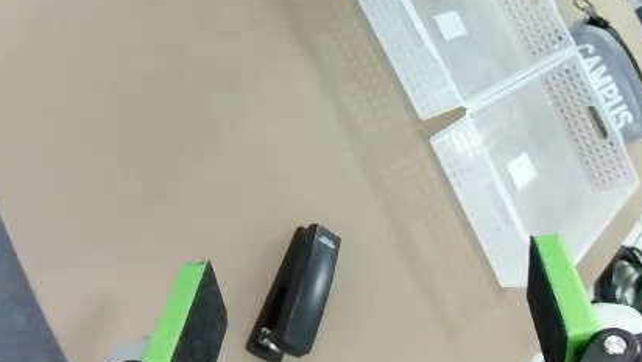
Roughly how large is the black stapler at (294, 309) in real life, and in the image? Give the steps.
Real span ≈ 12.0 cm
Edges: (272, 361), (328, 230)
Span in the image = √((328 - 272)² + (361 - 230)²) = 142 px
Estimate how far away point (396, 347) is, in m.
0.51
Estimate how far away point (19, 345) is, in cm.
104.0
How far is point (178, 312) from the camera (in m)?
0.11
